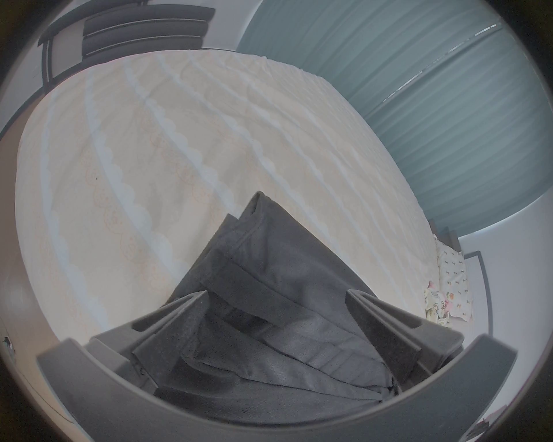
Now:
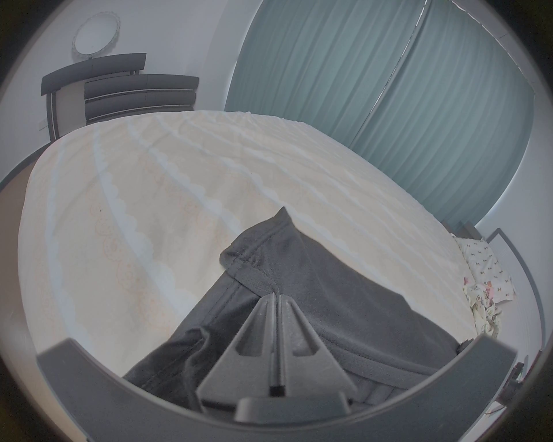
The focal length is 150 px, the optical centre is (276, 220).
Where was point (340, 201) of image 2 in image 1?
[335, 183]
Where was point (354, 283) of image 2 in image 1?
[323, 267]
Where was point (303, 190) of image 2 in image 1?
[302, 164]
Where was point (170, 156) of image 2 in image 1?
[168, 110]
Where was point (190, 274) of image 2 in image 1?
[185, 245]
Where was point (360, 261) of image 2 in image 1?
[335, 247]
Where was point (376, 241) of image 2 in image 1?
[357, 230]
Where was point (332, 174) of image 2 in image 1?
[337, 149]
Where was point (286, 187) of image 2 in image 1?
[285, 160]
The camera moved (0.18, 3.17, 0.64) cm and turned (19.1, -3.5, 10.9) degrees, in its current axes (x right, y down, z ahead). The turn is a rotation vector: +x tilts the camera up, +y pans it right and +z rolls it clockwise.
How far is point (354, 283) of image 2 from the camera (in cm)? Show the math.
Match in image 1: (323, 267)
Lens distortion: too large to triangulate
Depth by eye: about 13.5 cm
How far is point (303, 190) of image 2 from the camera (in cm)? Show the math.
Match in image 1: (302, 164)
Lens distortion: small
With the camera's turn undone = (302, 164) rotated by (-19.1, 3.5, -10.9) degrees = (304, 211)
Shift in y = 211 - 190 = 21 px
Pixels from centre = 211 - 220 = -9 px
Depth = (focal length * move down - pixels from centre * move ahead) / shift = (150 * 3.17 - (-9) * 0.64) / 21 = (475.5 - (-5.76)) / 21 = 481.26 / 21 = 22.9 cm
